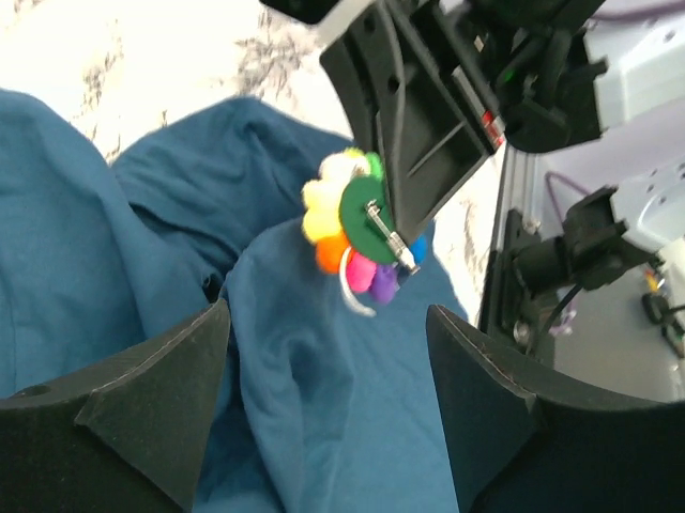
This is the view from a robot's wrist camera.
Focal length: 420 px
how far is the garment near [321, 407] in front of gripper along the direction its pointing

0.018 m

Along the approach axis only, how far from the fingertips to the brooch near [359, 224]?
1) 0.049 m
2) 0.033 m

1)

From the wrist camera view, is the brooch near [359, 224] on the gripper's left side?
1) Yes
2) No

2)

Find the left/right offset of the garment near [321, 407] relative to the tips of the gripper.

left by 0.009 m

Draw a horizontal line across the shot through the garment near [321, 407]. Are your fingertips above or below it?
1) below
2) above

2)

